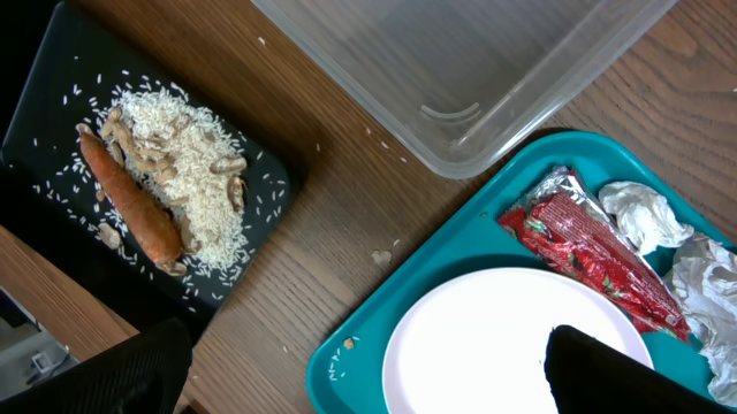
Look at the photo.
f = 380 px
Tell me the actual length of the carrot. (in cm) Reply in plain English.

The overall length of the carrot works out to 14.0 cm.

What is the true 3D distance from the carrot at column 131, row 201 to the black tray at column 47, row 137 (cm)? Reply in plain English.

The straight-line distance between the carrot and the black tray is 11.4 cm.

Distance of the black tray from the lens (cm)? Reply in plain English.

The black tray lies at roughly 32.3 cm from the camera.

how far away is the carrot from the camera in this shot
(in cm) Reply in plain English.

The estimated depth of the carrot from the camera is 29.1 cm.

